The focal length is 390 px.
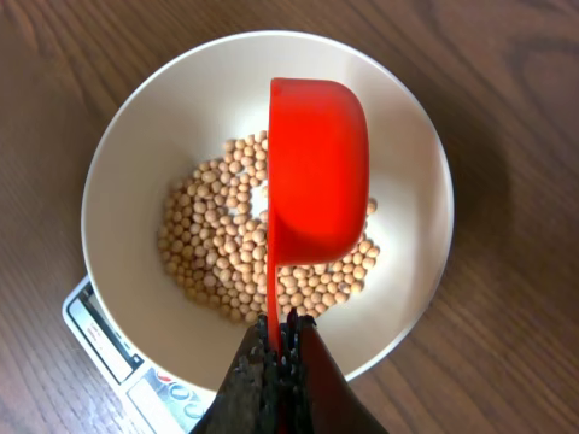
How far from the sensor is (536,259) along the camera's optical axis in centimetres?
25.1

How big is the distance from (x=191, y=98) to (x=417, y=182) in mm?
120

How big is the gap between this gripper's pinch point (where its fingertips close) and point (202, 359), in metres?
0.105

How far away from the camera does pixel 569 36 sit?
0.890 ft

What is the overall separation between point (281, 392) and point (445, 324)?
0.211 m

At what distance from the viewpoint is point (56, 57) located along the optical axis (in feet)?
1.047

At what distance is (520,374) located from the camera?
0.241 metres

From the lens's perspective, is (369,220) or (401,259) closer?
(401,259)

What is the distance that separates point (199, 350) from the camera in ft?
0.636

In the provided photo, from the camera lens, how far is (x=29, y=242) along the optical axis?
0.294 meters

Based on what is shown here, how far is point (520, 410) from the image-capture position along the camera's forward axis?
23.8 cm

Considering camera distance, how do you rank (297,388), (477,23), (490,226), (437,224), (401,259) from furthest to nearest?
(477,23), (490,226), (401,259), (437,224), (297,388)

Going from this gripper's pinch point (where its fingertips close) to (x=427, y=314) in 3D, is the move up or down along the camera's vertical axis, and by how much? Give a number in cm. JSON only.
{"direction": "down", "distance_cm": 2.7}

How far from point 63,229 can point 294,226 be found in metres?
0.263

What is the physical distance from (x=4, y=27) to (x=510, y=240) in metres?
0.442

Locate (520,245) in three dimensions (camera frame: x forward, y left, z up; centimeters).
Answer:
(25.3, -14.6, -1.8)

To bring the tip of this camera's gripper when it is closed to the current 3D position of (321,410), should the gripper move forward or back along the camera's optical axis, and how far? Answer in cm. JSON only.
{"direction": "back", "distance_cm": 3.7}

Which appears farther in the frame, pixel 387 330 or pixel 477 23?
pixel 477 23

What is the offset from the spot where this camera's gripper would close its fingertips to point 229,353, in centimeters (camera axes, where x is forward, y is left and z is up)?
(10.4, 2.6, -3.6)

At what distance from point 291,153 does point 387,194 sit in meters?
0.127

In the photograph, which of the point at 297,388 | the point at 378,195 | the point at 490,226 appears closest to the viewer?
the point at 297,388

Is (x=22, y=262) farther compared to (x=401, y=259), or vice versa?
(x=22, y=262)

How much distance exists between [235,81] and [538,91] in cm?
20.6

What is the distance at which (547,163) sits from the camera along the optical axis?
0.260 meters

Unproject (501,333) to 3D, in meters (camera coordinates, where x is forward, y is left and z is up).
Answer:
(0.246, -0.130, -0.072)

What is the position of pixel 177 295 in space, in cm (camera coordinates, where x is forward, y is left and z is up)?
(22.0, 6.4, -4.5)

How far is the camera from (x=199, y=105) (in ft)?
0.678
